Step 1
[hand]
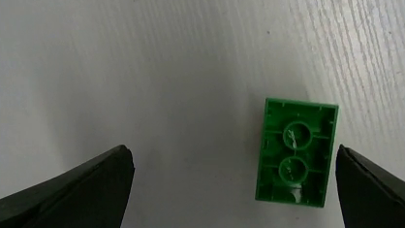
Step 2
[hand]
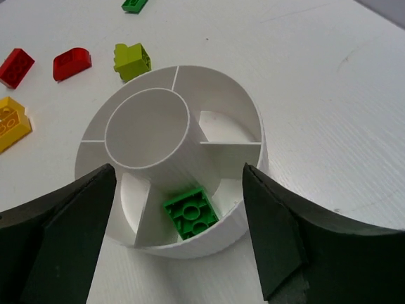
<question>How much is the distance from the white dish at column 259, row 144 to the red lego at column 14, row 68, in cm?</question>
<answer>46.3 centimeters</answer>
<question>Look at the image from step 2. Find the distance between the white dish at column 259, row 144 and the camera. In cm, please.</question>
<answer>17.7 centimeters</answer>
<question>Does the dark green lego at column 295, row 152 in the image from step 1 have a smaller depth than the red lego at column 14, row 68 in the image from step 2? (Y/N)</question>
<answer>Y</answer>
